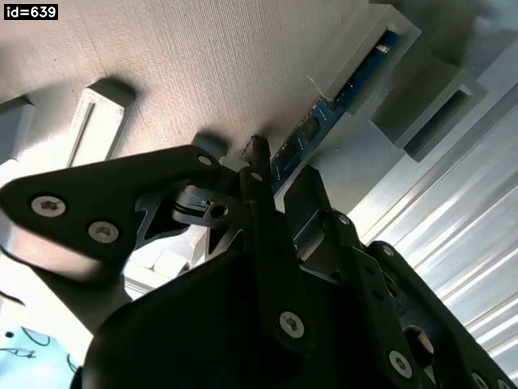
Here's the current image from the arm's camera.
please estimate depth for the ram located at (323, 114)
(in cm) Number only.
13.2
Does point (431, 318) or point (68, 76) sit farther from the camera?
point (68, 76)
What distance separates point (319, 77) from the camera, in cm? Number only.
12.7
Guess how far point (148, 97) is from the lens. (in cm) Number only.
13.8
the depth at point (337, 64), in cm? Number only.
11.9
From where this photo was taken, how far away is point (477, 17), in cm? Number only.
12.2
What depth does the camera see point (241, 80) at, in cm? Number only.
13.4
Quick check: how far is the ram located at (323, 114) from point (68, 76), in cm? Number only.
10.8
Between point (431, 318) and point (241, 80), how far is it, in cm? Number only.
11.0
